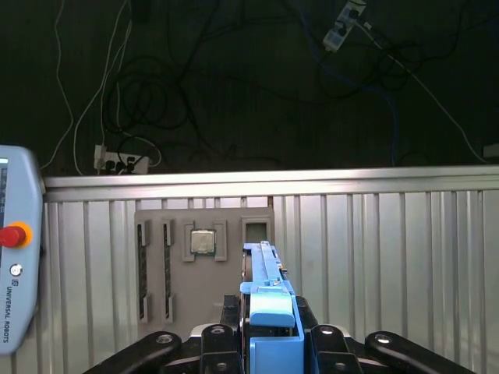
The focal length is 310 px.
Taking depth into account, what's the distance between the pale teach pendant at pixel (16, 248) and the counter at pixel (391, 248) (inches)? Estimated: 21.2 inches.
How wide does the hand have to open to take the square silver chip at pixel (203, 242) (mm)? About 34 millimeters.
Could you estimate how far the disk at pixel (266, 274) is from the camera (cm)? That's 16.6 centimeters.
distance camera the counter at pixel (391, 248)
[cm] About 46.1 centimeters from the camera.
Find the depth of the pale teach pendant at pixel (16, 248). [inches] About 16.7 inches.
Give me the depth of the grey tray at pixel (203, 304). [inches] That's 17.9 inches.
